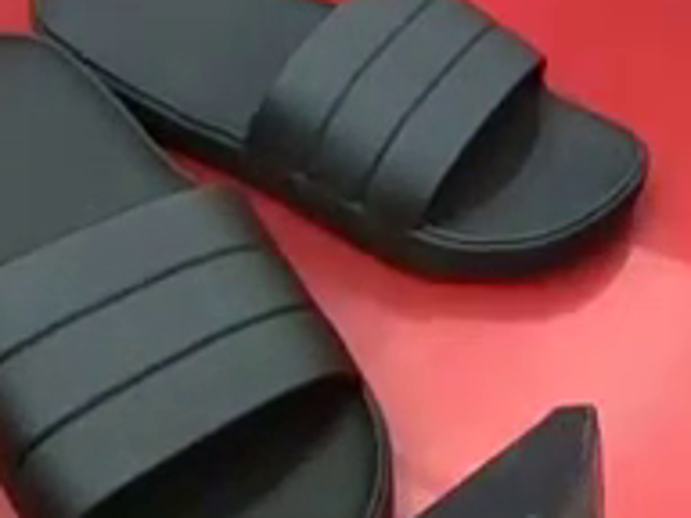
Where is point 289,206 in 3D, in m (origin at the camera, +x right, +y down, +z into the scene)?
(-0.018, -0.019, 0.445)

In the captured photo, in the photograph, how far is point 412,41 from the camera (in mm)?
421

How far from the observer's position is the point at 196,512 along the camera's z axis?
0.350m

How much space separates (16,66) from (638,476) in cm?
25.9

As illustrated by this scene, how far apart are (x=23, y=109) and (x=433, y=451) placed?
18.4cm

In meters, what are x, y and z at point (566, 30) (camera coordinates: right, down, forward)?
(0.097, -0.102, 0.512)

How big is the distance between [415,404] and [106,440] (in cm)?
10.2

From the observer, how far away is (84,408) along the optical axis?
1.113 feet

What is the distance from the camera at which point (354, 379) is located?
1.194 ft

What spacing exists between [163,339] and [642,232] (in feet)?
0.609

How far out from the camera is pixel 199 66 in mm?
460

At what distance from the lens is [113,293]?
1.156 feet

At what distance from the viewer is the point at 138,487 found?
0.356 m

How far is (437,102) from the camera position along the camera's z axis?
410 mm

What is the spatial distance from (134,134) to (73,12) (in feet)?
0.218

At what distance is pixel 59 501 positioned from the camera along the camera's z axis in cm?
33.6

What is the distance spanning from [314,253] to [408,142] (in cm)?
5.7

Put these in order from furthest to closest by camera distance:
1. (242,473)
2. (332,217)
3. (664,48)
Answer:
(664,48) > (332,217) > (242,473)

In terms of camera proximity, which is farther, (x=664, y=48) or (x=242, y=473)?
(x=664, y=48)

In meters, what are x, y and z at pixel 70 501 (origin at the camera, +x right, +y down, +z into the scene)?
(-0.068, 0.063, 0.334)

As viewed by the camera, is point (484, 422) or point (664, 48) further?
point (664, 48)

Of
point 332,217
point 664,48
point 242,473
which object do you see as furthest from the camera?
point 664,48
